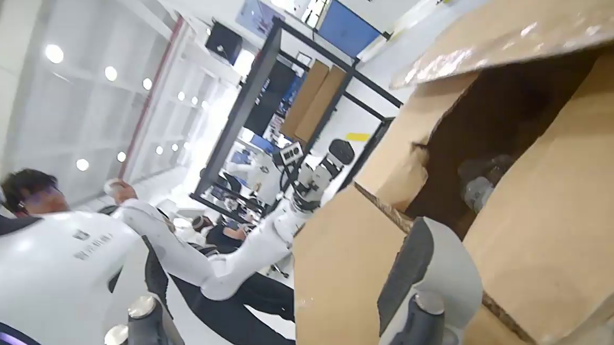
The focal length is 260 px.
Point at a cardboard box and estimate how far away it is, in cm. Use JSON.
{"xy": [317, 73], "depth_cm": 96.0}
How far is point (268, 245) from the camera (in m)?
0.68
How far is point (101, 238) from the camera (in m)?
0.38
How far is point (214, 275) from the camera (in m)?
0.73
